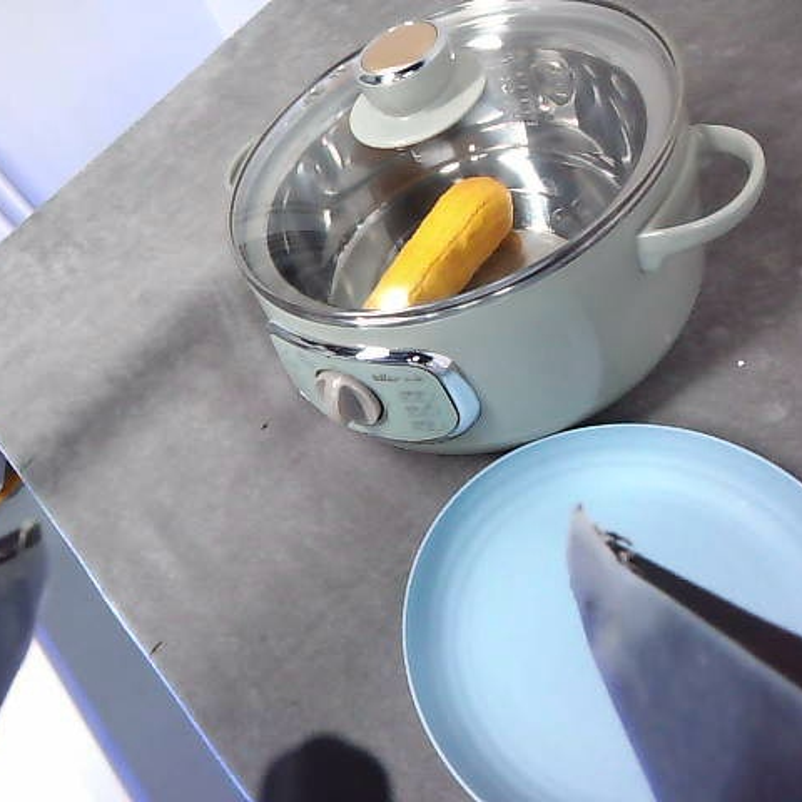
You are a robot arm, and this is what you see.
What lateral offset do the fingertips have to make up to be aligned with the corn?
8.8 centimetres right
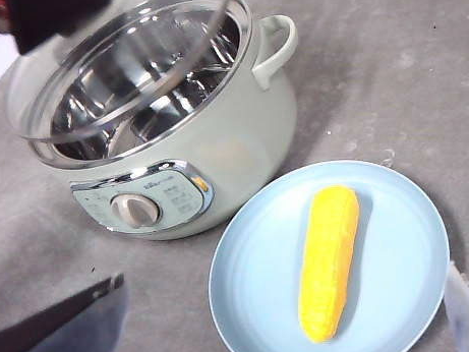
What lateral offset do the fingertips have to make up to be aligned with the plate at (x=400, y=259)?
8.9 centimetres right
